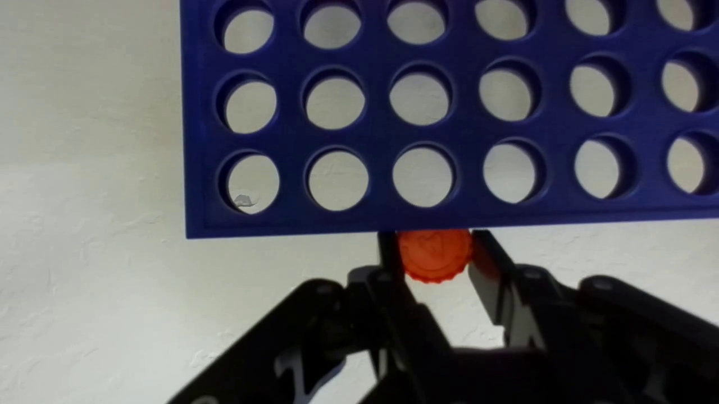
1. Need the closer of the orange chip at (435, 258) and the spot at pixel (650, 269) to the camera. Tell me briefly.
the orange chip at (435, 258)
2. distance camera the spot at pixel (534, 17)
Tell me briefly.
159mm, roughly.
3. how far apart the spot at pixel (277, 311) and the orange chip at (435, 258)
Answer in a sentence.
That's roughly 71mm.
